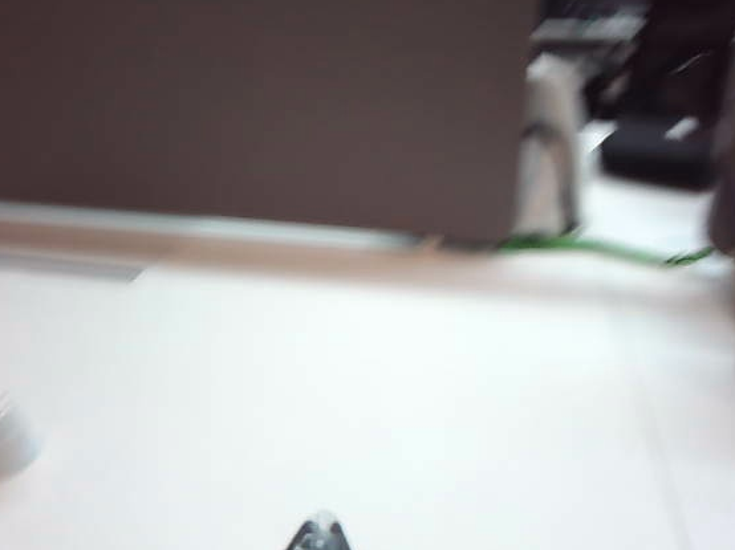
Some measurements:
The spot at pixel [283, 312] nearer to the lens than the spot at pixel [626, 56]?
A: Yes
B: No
A
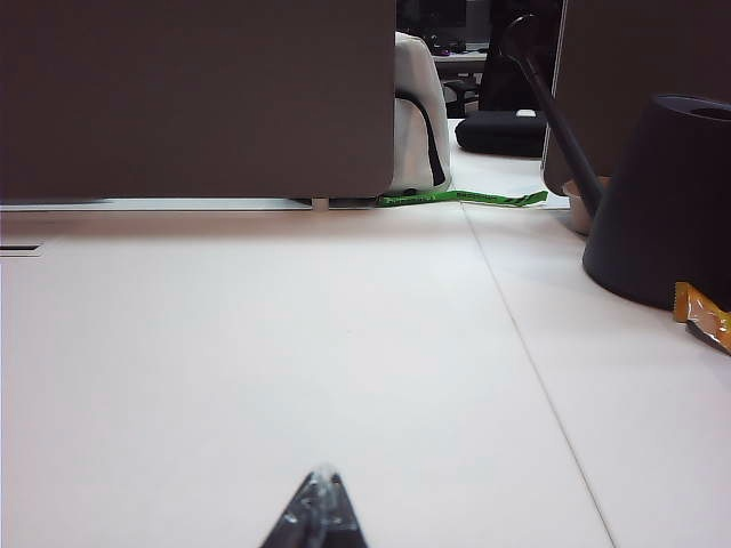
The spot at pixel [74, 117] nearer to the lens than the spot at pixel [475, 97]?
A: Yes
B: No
A
